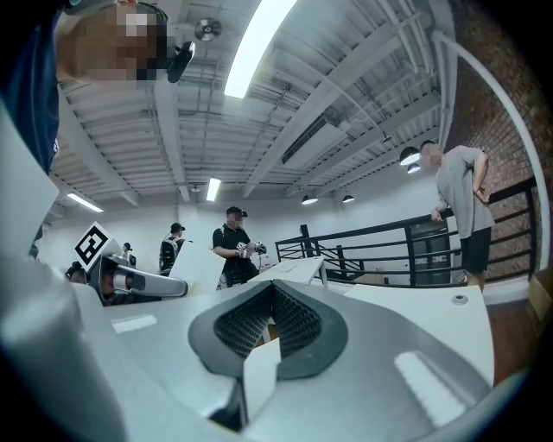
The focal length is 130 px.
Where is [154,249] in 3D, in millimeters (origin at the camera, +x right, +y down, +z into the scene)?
(-3399, 897, 2858)

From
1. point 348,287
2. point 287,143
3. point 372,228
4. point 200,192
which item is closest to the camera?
point 372,228

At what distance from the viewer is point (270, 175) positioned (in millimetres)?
3884

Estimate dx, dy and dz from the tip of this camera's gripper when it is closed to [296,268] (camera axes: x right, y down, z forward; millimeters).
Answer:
(232, 469, 1151)

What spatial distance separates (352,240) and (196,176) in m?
6.07

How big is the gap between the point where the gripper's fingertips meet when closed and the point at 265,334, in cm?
139.3

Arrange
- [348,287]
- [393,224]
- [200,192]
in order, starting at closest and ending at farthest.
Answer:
[393,224] < [348,287] < [200,192]

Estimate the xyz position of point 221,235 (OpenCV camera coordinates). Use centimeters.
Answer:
(-66.9, 22.6, 157.5)

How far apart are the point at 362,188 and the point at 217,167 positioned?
18.778 ft

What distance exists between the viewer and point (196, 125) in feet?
5.31

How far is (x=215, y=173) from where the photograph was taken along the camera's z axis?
3078 mm

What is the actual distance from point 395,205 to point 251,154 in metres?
5.53

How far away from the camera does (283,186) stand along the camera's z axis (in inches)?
188.83

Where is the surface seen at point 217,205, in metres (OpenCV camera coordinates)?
(-1.796, -0.390, 3.894)

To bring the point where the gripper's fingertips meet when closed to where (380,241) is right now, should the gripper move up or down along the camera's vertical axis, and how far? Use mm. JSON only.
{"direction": "down", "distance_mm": 866}

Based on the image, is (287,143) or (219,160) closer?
(287,143)

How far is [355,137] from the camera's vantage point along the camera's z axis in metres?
2.59

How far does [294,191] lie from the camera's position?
4.70 m

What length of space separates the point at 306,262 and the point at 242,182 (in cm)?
318.9

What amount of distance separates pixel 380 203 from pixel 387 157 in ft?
6.59

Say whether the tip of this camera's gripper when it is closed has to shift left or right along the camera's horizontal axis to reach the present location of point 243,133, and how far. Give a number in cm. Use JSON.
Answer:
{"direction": "left", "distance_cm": 55.2}

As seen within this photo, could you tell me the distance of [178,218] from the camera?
333.0 centimetres

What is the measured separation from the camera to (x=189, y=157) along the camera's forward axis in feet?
7.41

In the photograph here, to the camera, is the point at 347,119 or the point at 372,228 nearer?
the point at 372,228

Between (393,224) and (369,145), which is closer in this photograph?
(393,224)

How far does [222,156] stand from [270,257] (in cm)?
334.1

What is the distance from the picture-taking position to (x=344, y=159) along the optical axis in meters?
3.03
